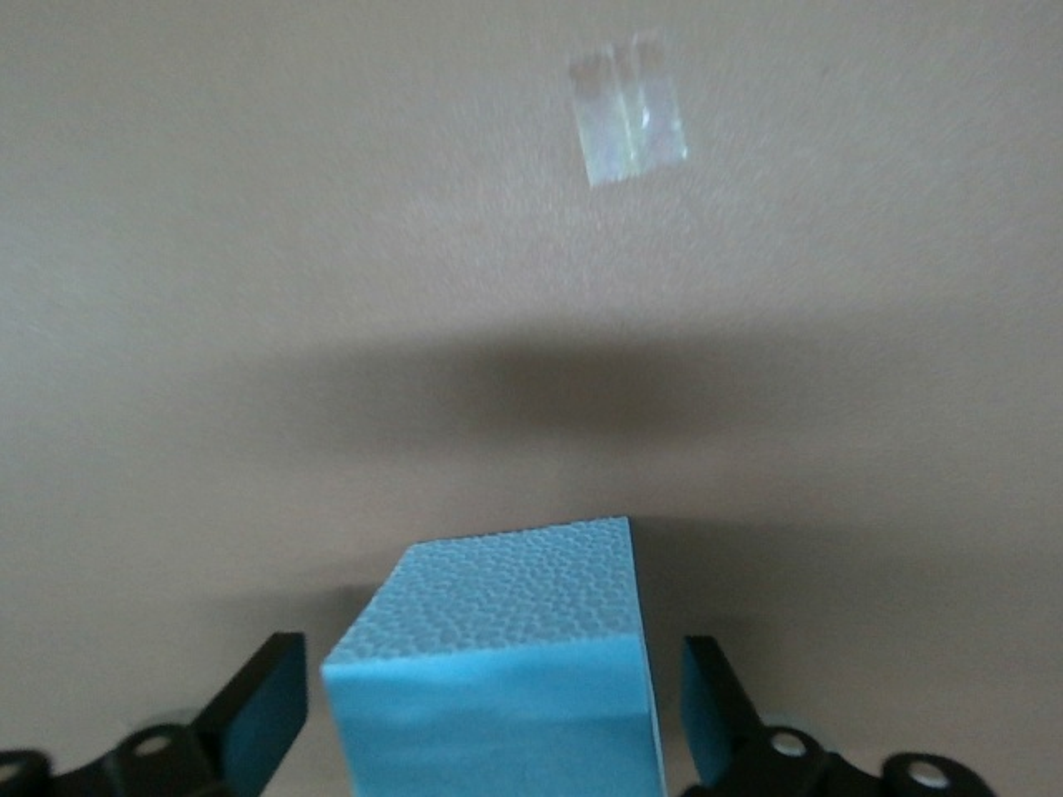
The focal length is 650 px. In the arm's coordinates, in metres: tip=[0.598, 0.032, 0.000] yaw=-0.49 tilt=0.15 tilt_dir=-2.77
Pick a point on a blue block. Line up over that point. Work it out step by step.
Blue block: at (500, 666)
Where the gripper would land: (496, 648)
Offset right in the image ≈ 0.009 m
Offset up in the image ≈ 0.025 m (as if seen from straight overhead; perspective puts the point's pixel below the landing spot)
Image right, in the arm's axes = (cos(yaw), sin(yaw)) = (cos(-0.49), sin(-0.49)) = (0.882, -0.471)
Image up, in the arm's axes = (-sin(yaw), cos(yaw)) = (0.471, 0.882)
Move = offset right × image right + offset up × image up = 0.009 × (0.882, -0.471) + 0.025 × (0.471, 0.882) = (0.020, 0.018) m
Goal = tip + move = (0.598, 0.032) + (0.020, 0.018) = (0.618, 0.050) m
Length of the move = √(0.020² + 0.018²) = 0.027 m
Lined up before moving (within 0.02 m)? 0.027 ≥ 0.02, so no
